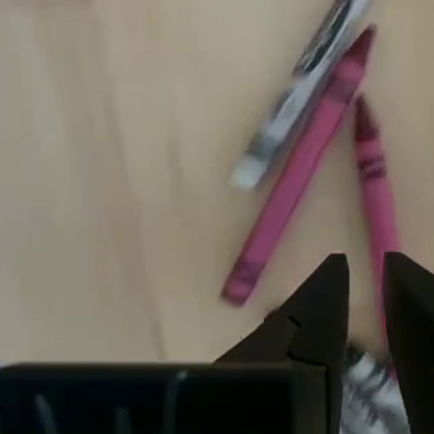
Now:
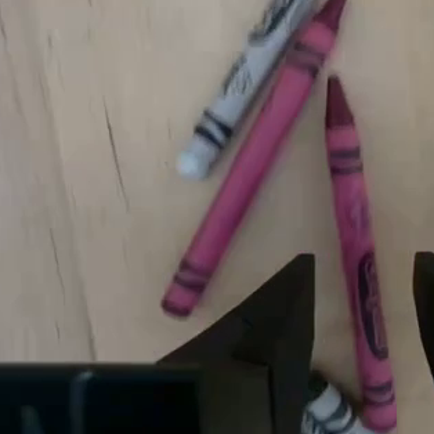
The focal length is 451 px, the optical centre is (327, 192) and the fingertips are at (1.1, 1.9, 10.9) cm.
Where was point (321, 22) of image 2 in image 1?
[352, 58]
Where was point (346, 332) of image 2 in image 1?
[376, 310]
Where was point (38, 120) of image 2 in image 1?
[108, 139]
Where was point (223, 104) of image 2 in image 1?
[272, 127]
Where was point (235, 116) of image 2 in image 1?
[282, 137]
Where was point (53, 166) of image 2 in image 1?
[122, 178]
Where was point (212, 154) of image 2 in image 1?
[264, 168]
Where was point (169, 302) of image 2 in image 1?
[228, 291]
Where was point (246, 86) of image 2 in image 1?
[292, 112]
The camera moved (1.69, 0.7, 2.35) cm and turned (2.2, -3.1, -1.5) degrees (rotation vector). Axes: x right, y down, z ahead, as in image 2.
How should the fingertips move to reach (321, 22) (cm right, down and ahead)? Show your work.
Match in image 1: (352, 58)
Lens distortion: small
With the camera's turn undone = (352, 58) rotated by (-2.2, 3.1, 1.5) degrees = (379, 77)
Disparity in x = 379 − 321 = 58 px
Pixels from centre = 379 − 327 = 52 px
Depth = (focal length × move right − pixels from centre × move ahead) ÷ disparity = (451 × 1.69 − 52 × 2.35) ÷ 58 = (762.19 − 122.2) ÷ 58 = 639.99 ÷ 58 = 11.0 cm
Right of the camera = (x − centre x) × depth ÷ focal length = (321 − 327) × 11.0 ÷ 451 = -0.1 cm
Down from the camera = (y − centre y) × depth ÷ focal length = (22 − 192) × 11.0 ÷ 451 = -4.1 cm
From the fingertips = (right, down, depth) − fingertips = (-0.1, -4.1, 11.0) − (1.1, 1.9, 10.9) = (-1.2, -6.0, 0.1) cm
Between the fingers? no
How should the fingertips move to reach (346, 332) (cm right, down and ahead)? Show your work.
Match in image 1: (376, 310)
Lens distortion: small
With the camera's turn undone = (376, 310) rotated by (-2.2, 3.1, 1.5) degrees = (398, 331)
Disparity in x = 398 − 346 = 52 px
Pixels from centre = 398 − 327 = 71 px
Depth = (focal length × move right − pixels from centre × move ahead) ÷ disparity = (451 × 1.69 − 71 × 2.35) ÷ 52 = (762.19 − 166.85) ÷ 52 = 595.34 ÷ 52 = 11.4 cm
Right of the camera = (x − centre x) × depth ÷ focal length = (346 − 327) × 11.4 ÷ 451 = 0.5 cm
Down from the camera = (y − centre y) × depth ÷ focal length = (332 − 192) × 11.4 ÷ 451 = 3.5 cm
From the fingertips = (right, down, depth) − fingertips = (0.5, 3.5, 11.4) − (1.1, 1.9, 10.9) = (-0.6, 1.6, 0.5) cm
Between the fingers? maybe
